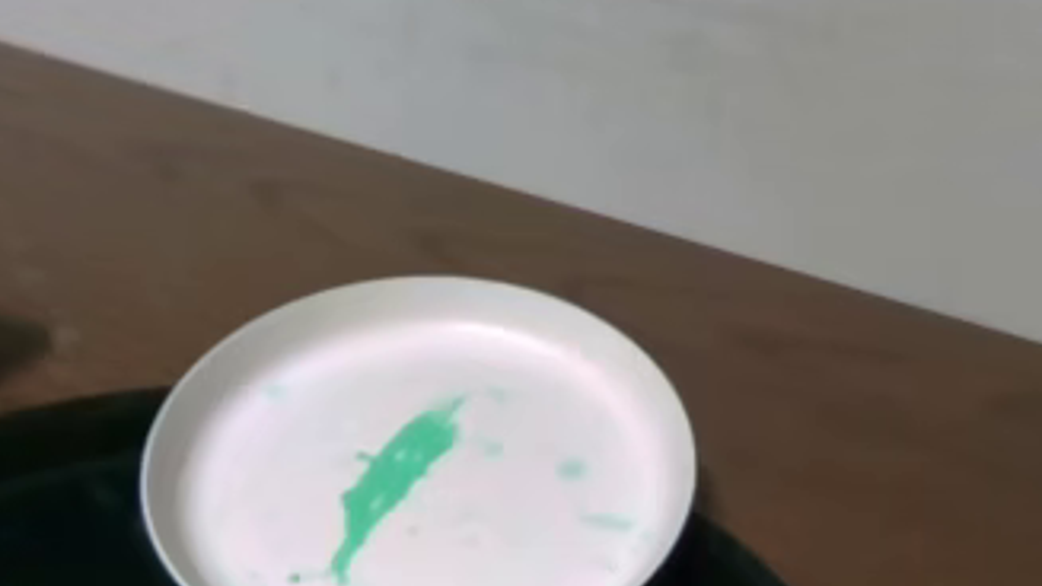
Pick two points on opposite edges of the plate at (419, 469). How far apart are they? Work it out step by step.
Real size ≈ 18.0 cm
Edges: (141, 477), (693, 477)
Size in pixels = 693 - 141 = 552 px
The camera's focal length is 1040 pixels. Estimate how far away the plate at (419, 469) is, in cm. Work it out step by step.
Distance from the camera = focal length × real size / size in pixels = 1040 × 18.0 / 552 = 33.9 cm
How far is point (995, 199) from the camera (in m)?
0.564
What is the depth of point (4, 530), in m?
0.330
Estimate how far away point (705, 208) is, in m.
0.625
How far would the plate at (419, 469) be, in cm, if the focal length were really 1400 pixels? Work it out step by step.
Distance from the camera = focal length × real size / size in pixels = 1400 × 18.0 / 552 = 45.7 cm
